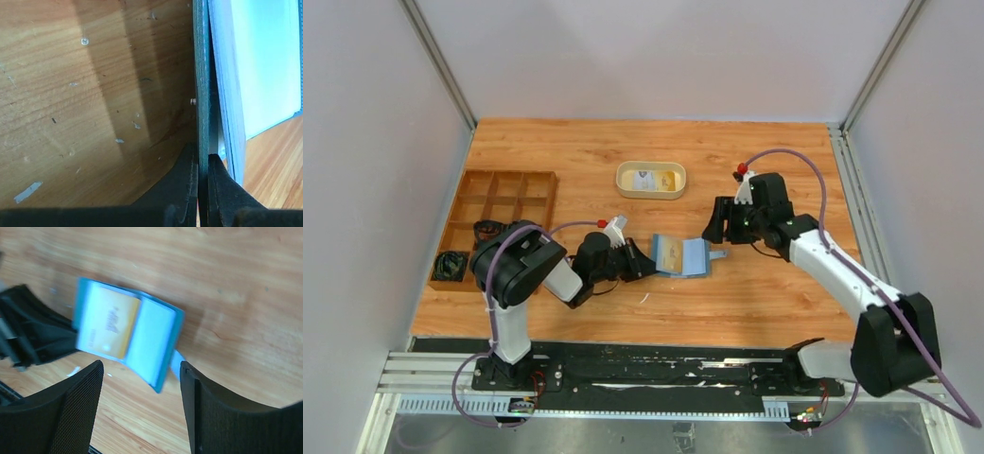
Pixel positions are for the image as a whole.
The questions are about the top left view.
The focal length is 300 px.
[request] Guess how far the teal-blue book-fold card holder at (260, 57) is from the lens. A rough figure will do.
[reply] 177 millimetres
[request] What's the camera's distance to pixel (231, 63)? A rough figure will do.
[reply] 117 millimetres
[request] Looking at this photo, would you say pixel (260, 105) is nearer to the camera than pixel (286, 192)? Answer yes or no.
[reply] yes
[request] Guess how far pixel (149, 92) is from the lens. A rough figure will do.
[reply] 137 millimetres
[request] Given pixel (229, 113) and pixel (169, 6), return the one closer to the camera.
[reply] pixel (229, 113)
